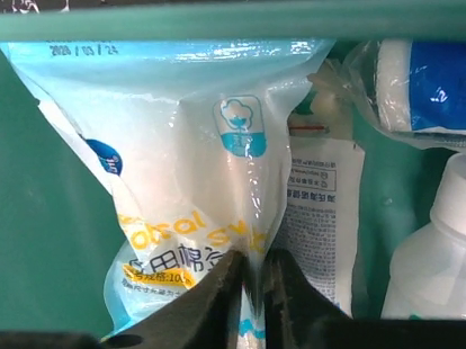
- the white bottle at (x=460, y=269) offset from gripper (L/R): right by 6.2 centimeters
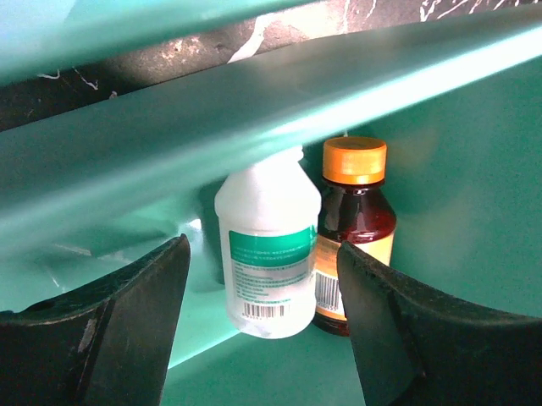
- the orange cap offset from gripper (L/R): right by 4.3 centimeters
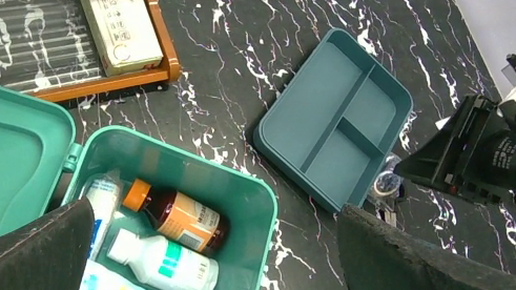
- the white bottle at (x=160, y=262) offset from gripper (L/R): left by 4.9 centimeters
